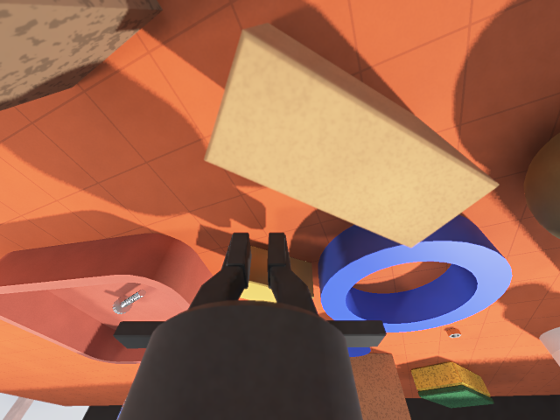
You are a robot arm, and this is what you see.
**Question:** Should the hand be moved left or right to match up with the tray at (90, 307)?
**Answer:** Relative to the end effector, the tray at (90, 307) falls on the left.

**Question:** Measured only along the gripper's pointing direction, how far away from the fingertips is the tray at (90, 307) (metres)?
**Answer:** The forward distance from the fingertips along the gripper's axis to the tray at (90, 307) is 0.023 metres.

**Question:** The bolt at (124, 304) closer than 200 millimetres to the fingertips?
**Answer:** Yes.

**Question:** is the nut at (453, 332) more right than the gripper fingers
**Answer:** Yes.

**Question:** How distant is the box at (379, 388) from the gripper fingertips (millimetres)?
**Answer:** Straight-line range from the fingertips to the box at (379, 388): 244 millimetres.

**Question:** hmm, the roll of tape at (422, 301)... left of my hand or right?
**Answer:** In the photo, the roll of tape at (422, 301) is found to the right of the gripper.

